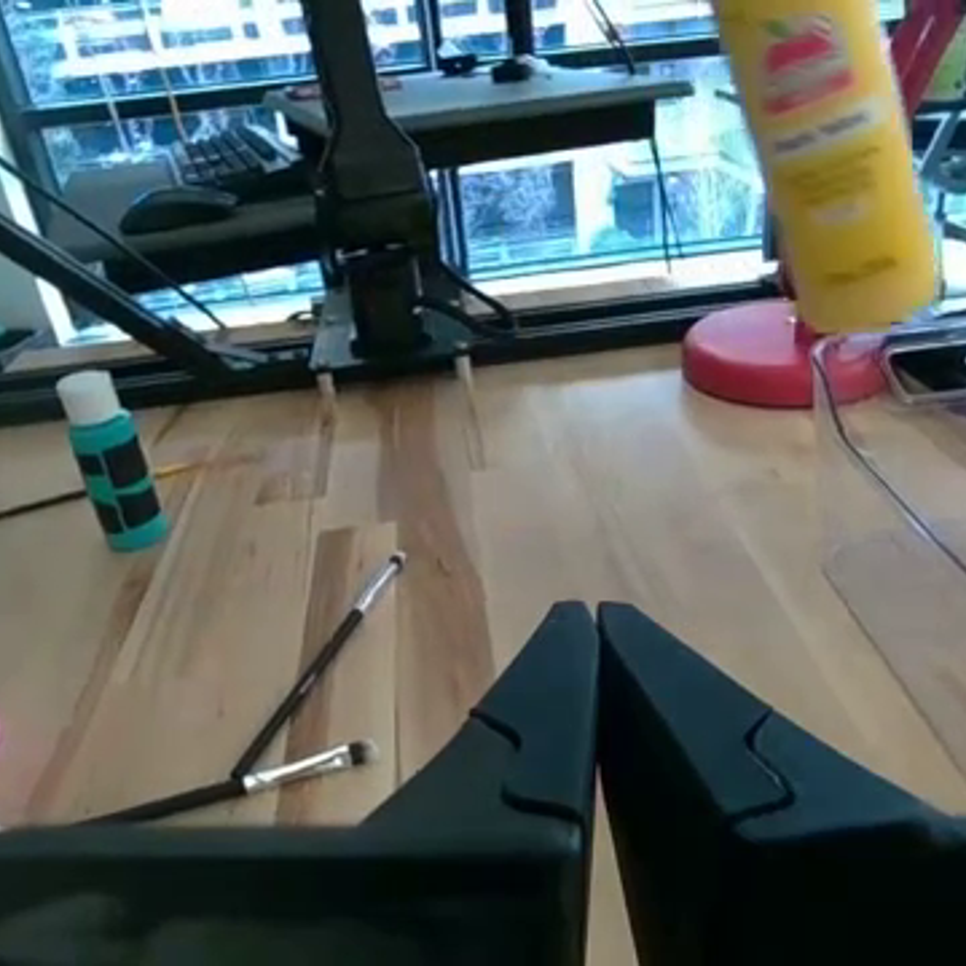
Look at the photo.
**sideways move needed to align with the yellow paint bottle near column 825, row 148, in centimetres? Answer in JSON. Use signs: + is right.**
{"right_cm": 8.8}

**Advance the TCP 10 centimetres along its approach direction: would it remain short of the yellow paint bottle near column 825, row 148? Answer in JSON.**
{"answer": true}

